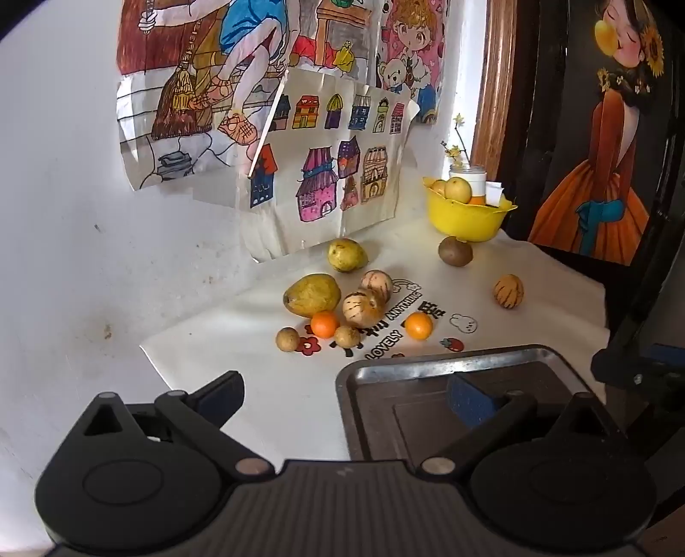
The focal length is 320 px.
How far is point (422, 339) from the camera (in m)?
0.374
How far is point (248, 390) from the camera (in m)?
0.298
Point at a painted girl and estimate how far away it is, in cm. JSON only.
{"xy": [600, 172], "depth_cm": 75.7}
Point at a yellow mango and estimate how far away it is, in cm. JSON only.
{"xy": [311, 294], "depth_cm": 36.8}
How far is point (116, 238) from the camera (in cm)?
26.1
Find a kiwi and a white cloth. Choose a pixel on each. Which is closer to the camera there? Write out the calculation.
Kiwi: pixel (455, 251), depth ~ 53.3 cm
White cloth: pixel (266, 386), depth ~ 30.5 cm
Comparison: 30.5 < 53.3
Answer: white cloth
